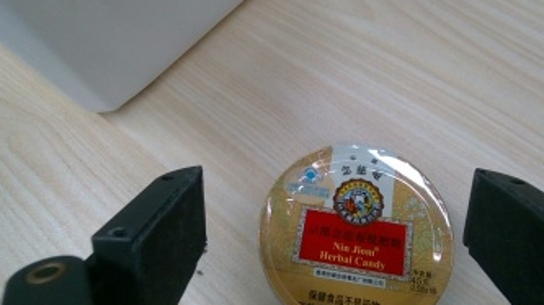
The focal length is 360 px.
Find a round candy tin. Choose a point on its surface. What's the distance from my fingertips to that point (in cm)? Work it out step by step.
Where the fingertips would meet: pixel (328, 180), depth ≈ 11.2 cm
Round candy tin: pixel (356, 232), depth ≈ 12.6 cm
Forward = object depth - fingertip depth = 12.6 - 11.2 = 1.4 cm
Right of the fingertips ≈ 1.1 cm
Down from the fingertips ≈ 1.9 cm
Distance = √(forward² + right² + down²) = √(1.4² + 1.1² + 1.9²) = 2.6 cm
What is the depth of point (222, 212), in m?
0.15
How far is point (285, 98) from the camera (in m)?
0.17
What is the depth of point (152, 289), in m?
0.07
